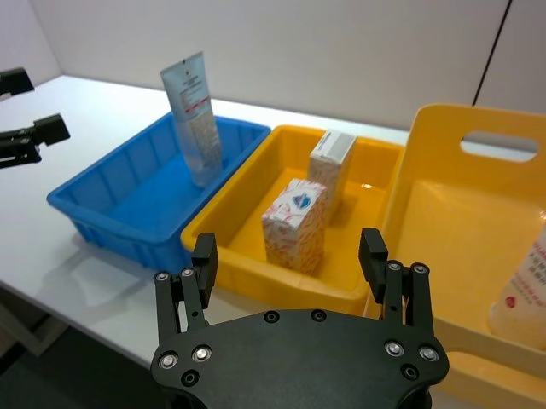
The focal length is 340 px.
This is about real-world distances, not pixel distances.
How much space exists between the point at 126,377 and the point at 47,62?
0.91 m

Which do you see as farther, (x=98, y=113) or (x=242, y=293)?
(x=98, y=113)

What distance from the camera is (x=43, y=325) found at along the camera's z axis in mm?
1085

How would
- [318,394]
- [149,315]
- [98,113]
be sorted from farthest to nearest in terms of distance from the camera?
[98,113] → [149,315] → [318,394]

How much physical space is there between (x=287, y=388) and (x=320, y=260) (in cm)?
28.5

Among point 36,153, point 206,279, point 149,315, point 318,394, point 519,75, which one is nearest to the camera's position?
point 318,394

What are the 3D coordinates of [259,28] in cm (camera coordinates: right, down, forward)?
(-2.5, -30.2, 57.5)

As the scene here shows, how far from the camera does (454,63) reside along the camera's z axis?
48.6 centimetres

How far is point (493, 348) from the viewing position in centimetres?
18.9

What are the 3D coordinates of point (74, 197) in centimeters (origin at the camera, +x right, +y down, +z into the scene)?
(-24.8, -0.7, 41.4)

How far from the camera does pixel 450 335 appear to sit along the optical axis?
19.8 centimetres

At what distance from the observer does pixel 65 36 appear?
30.99 inches

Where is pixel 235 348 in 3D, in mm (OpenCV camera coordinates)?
(-12, 47, 108)

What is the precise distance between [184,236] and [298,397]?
0.812 feet

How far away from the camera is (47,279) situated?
0.38 meters

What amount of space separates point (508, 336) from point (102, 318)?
0.38 metres

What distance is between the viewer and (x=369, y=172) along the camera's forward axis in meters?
0.46

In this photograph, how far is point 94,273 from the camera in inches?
15.11

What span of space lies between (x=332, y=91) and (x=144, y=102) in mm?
401

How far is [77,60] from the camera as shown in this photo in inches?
32.48

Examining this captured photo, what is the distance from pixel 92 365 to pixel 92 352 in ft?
0.14

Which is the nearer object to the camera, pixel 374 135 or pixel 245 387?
pixel 245 387
